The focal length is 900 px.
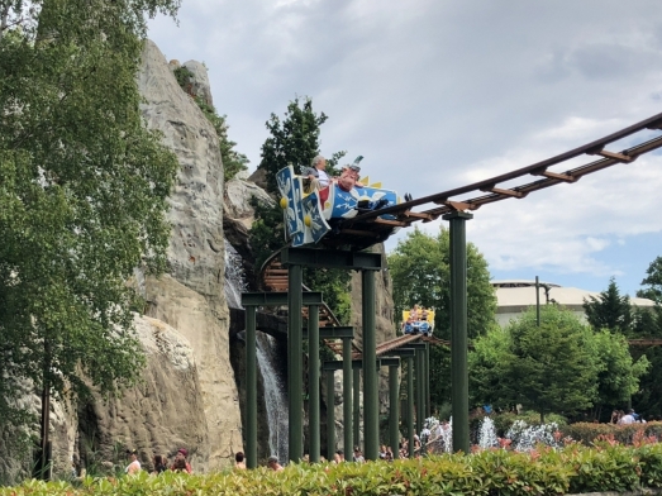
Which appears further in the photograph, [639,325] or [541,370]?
[639,325]

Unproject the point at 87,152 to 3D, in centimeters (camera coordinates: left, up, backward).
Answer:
(392, 153, -1441)

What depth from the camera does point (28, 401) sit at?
50.1 feet

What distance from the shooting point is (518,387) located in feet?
166

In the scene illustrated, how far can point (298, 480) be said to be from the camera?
274 inches

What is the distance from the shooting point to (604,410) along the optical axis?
57701mm

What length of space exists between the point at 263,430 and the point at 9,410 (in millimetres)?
14259

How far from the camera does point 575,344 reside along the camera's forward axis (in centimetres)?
4997

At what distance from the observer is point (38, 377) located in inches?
532

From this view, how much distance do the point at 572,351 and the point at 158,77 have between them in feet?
102

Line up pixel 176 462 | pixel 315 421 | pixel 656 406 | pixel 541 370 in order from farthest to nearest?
pixel 656 406 → pixel 541 370 → pixel 315 421 → pixel 176 462

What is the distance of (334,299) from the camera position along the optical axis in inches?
1418

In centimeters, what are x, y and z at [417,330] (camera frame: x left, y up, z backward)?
(-283, -278, -2998)

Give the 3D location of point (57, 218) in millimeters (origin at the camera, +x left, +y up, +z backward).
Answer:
(3844, 414, -12464)

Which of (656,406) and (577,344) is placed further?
(656,406)

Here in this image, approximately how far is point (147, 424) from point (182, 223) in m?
7.93

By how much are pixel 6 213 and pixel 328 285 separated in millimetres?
24788

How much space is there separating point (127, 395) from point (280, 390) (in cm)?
1117

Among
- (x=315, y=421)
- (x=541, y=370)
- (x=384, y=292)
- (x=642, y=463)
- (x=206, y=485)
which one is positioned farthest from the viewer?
(x=541, y=370)

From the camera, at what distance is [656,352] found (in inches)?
2369

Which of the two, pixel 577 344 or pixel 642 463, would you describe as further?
pixel 577 344

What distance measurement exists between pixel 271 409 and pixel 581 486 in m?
19.6

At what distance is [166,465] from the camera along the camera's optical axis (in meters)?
14.9
